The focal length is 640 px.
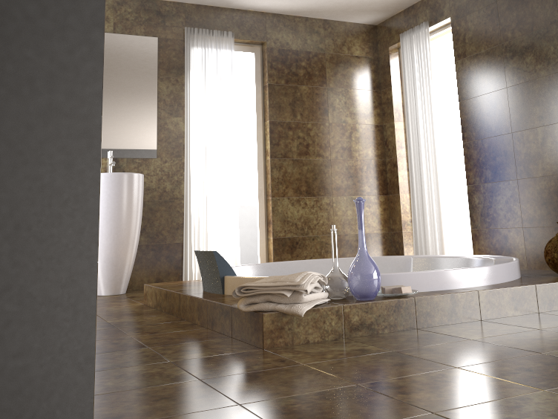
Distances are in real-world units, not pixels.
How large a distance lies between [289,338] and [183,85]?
3.66 m

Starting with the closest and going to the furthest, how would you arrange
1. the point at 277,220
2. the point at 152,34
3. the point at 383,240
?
the point at 152,34 → the point at 277,220 → the point at 383,240

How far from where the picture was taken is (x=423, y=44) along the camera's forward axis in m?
5.73

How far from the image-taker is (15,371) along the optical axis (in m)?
1.55

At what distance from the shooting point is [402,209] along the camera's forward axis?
6.29 meters

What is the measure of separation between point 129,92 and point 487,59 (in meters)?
3.02

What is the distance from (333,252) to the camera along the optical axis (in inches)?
111

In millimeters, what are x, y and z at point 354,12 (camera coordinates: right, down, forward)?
(741, -1930, 6093)

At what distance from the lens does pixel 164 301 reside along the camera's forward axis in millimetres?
3790

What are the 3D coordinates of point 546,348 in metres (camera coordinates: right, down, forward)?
(0.87, 0.44, 2.17)

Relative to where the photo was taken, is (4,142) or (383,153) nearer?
(4,142)

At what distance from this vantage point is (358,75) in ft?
21.0

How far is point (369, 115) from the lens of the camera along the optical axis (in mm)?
6432

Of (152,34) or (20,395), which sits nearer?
(20,395)

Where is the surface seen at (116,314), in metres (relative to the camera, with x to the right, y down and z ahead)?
(-0.90, 0.56, 3.79)

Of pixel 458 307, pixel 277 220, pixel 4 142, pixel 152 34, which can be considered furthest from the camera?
pixel 277 220

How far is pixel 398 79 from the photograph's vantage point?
20.9 ft

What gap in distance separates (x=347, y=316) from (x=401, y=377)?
0.71 m

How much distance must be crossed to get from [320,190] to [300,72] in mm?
1157

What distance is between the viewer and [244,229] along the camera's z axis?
859 cm

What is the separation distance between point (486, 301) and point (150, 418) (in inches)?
67.8

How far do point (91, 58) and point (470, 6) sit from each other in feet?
14.2

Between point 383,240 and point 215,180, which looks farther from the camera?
point 383,240
